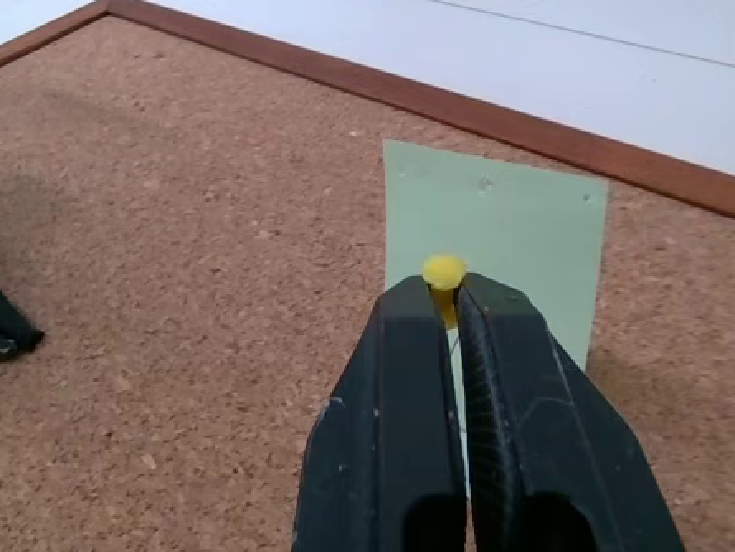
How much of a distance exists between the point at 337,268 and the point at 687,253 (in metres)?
0.10

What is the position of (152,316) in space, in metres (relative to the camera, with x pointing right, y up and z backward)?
(-0.061, -0.011, -0.186)

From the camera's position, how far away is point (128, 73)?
11.50 inches

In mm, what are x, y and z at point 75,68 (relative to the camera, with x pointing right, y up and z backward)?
(-139, 99, -302)

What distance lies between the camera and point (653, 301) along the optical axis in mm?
173

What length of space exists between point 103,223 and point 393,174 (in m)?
0.12

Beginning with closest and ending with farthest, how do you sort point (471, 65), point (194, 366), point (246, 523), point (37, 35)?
1. point (246, 523)
2. point (194, 366)
3. point (471, 65)
4. point (37, 35)

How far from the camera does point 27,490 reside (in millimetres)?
152

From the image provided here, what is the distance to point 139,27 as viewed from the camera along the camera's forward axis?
0.33 metres

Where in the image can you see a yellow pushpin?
(441, 275)

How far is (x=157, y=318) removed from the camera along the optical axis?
0.19 m

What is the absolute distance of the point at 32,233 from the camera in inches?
8.58

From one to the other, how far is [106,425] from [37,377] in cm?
2.9

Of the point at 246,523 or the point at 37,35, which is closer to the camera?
the point at 246,523

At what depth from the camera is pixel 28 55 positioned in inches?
12.52

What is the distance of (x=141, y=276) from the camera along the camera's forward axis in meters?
0.20

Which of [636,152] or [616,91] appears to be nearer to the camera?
[636,152]

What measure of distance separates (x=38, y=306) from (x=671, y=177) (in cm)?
20.1
